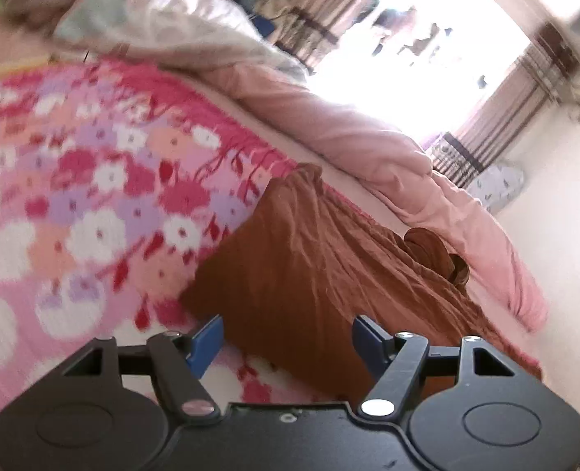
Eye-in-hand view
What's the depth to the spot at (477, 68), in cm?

228.1 centimetres

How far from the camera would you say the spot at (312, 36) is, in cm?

188.0 centimetres

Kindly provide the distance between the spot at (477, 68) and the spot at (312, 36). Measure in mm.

1737 millimetres

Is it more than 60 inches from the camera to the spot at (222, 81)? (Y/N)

N

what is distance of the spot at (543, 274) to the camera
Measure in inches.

56.3 inches

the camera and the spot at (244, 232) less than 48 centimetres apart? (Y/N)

Y

